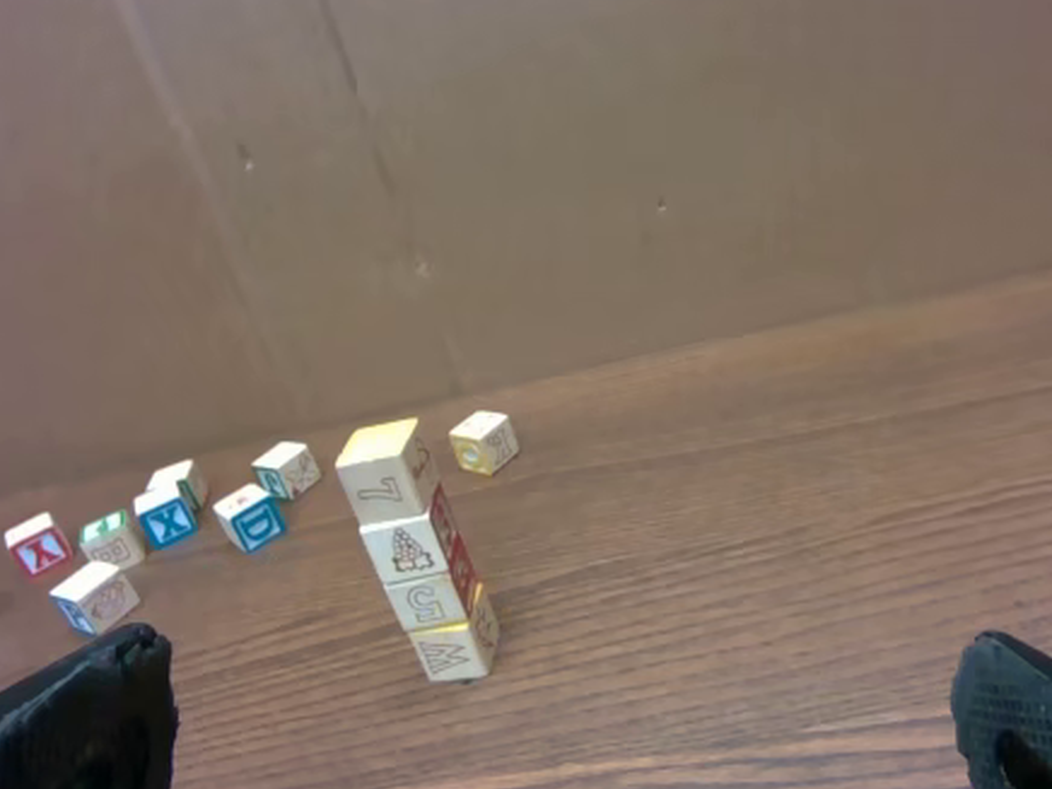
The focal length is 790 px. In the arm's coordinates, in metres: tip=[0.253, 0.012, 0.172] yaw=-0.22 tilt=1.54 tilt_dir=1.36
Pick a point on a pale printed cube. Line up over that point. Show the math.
Pale printed cube: at (457, 647)
Going straight down, the gripper lands: below the image
Gap right in the image ≈ -0.103 m
Gap up in the image ≈ 0.190 m
Image right, in the arm's axes = (cos(yaw), sin(yaw)) = (cos(-0.22), sin(-0.22)) = (0.976, -0.218)
Image up, in the arm's axes = (-sin(yaw), cos(yaw)) = (0.218, 0.976)
Move = gap right × image right + gap up × image up = -0.103 × (0.976, -0.218) + 0.190 × (0.218, 0.976) = (-0.059, 0.208) m
New position = tip + move = (0.253, 0.012) + (-0.059, 0.208) = (0.194, 0.220) m
Distance to move = √((-0.059)² + 0.208²) = 0.216 m
Lined up before the move (within 0.02 m)? 0.216 ≥ 0.02, so no
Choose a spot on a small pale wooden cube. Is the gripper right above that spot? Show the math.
Small pale wooden cube: at (387, 469)
Going straight down, the gripper lands: below the image
Gap right in the image ≈ -0.101 m
Gap up in the image ≈ 0.194 m
Image right, in the arm's axes = (cos(yaw), sin(yaw)) = (cos(-0.22), sin(-0.22)) = (0.976, -0.218)
Image up, in the arm's axes = (-sin(yaw), cos(yaw)) = (0.218, 0.976)
Move = gap right × image right + gap up × image up = -0.101 × (0.976, -0.218) + 0.194 × (0.218, 0.976) = (-0.056, 0.211) m
New position = tip + move = (0.253, 0.012) + (-0.056, 0.211) = (0.197, 0.223) m
Distance to move = √((-0.056)² + 0.211²) = 0.218 m
Lined up (within 0.02 m)? 0.218 ≥ 0.02, so no
